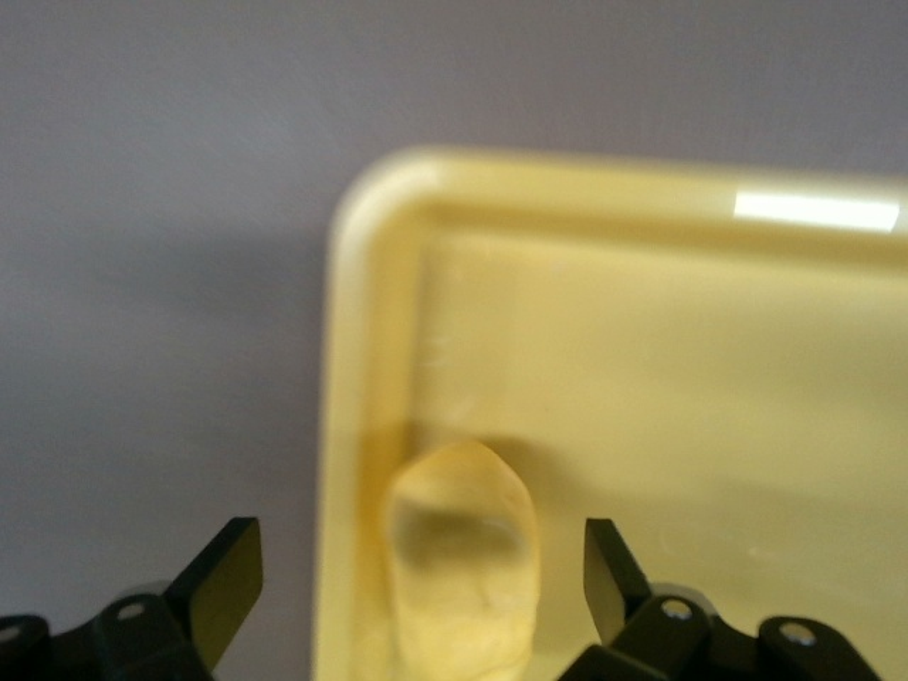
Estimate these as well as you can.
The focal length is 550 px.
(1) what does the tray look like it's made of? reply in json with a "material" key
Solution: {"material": "plastic"}
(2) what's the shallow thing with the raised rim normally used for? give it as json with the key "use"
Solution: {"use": "holding or carrying things"}
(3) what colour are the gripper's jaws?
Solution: mostly black
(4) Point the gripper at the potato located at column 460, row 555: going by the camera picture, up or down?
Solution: down
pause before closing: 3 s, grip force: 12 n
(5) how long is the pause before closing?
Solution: the pause before closing is 3 s.
